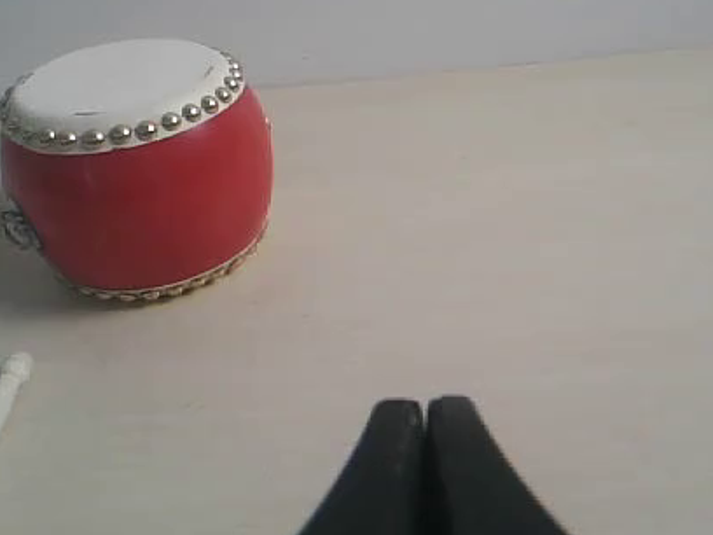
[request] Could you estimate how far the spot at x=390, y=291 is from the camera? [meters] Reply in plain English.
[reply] In camera coordinates, the spot at x=390, y=291 has a depth of 0.448 m.
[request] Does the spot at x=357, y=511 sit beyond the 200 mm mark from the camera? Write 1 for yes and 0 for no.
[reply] 0
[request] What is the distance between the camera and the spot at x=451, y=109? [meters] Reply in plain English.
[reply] Measured from the camera, the spot at x=451, y=109 is 0.614 m away.
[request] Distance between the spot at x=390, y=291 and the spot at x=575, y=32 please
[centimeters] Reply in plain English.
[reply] The direct distance between the spot at x=390, y=291 and the spot at x=575, y=32 works out to 32.3 cm.
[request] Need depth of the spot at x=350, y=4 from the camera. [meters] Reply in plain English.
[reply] The distance from the camera to the spot at x=350, y=4 is 0.635 m.
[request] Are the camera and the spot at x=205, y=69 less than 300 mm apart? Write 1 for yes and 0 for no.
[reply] 0
